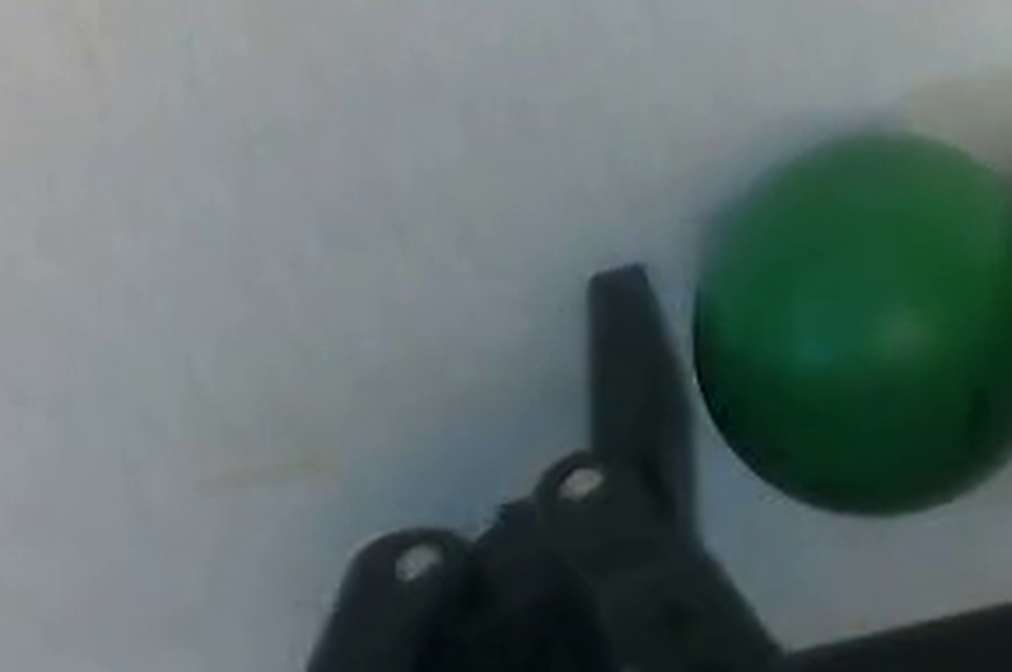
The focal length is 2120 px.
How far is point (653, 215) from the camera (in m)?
0.27
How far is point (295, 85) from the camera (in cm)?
26.1
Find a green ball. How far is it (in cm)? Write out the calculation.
Position in the image: (873, 327)
Edge pixels: (878, 134), (878, 516)
Size in the image = 516 - 134 = 382 px
Real size ~ 4.4 cm
Depth = focal length * real size / size in the image = 2120 * 4.4 / 382 = 24.4 cm
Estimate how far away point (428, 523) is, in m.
0.30
